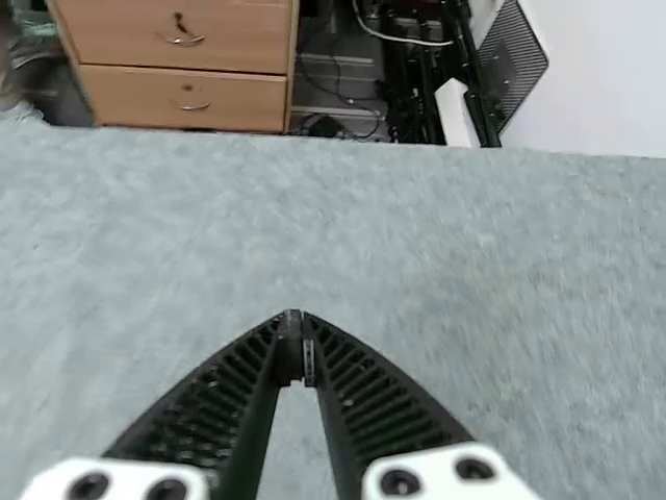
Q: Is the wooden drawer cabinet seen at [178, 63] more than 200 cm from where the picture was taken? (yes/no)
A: No.
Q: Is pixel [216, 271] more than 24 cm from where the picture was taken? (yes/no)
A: Yes.
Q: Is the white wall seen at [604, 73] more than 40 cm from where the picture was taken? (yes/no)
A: Yes.
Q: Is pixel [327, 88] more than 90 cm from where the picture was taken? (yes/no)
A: Yes.
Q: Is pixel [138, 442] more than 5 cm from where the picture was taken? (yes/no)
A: Yes.
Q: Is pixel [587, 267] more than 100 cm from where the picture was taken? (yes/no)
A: No.
